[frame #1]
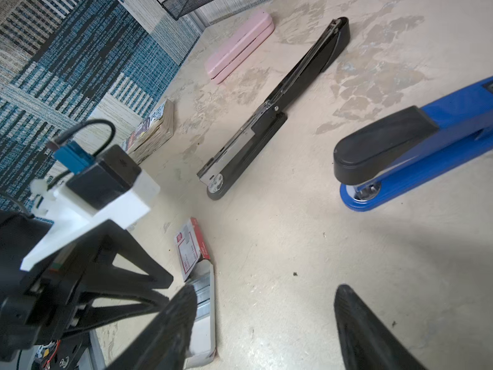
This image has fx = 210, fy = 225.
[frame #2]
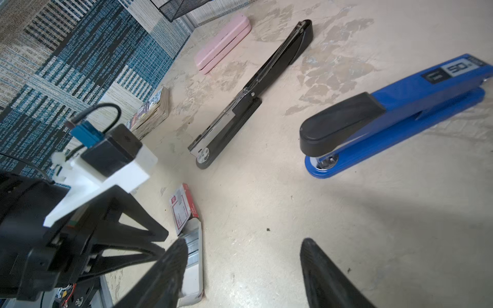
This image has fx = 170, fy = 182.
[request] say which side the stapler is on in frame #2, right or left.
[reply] right
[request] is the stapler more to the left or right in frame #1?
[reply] right
